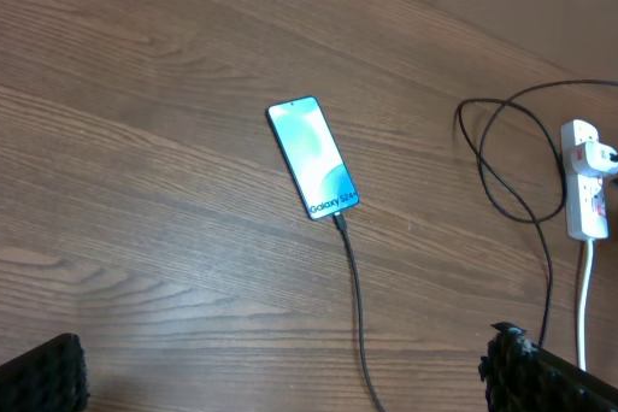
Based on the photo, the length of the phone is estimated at 155 mm.
